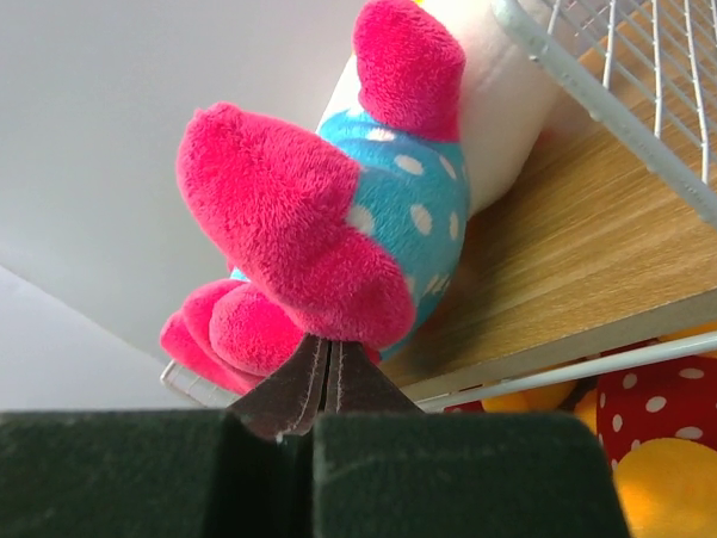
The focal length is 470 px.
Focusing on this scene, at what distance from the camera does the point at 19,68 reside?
1.458 ft

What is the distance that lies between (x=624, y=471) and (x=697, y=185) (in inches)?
5.61

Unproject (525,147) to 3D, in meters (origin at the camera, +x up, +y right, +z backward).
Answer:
(0.044, 0.061, -0.171)

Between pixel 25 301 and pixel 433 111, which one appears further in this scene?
pixel 25 301

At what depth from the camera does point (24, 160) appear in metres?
0.560

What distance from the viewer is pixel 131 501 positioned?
0.030 m

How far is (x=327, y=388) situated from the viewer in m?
0.091

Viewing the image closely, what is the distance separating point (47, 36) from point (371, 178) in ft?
1.421

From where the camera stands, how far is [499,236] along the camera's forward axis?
0.173 meters

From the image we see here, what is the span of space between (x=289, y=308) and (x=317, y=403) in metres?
0.039

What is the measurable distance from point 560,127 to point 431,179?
87mm

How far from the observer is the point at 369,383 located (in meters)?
0.092

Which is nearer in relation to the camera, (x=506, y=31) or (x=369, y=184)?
(x=506, y=31)

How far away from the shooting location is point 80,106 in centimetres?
45.5

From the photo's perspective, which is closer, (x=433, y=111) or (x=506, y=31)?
(x=506, y=31)

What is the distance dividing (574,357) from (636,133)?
6.6 cm

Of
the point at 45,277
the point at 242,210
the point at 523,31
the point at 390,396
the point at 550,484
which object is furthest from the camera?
the point at 45,277

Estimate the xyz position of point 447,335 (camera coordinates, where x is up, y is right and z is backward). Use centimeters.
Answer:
(-2.3, 3.1, -16.2)

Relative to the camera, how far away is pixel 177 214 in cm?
53.4

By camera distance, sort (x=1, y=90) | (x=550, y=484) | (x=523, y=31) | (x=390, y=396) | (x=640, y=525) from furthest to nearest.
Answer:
1. (x=1, y=90)
2. (x=640, y=525)
3. (x=390, y=396)
4. (x=523, y=31)
5. (x=550, y=484)

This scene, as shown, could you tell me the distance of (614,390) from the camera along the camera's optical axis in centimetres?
21.5

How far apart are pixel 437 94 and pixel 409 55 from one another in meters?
0.013

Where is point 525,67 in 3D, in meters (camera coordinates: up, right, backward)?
(0.064, 0.053, -0.149)
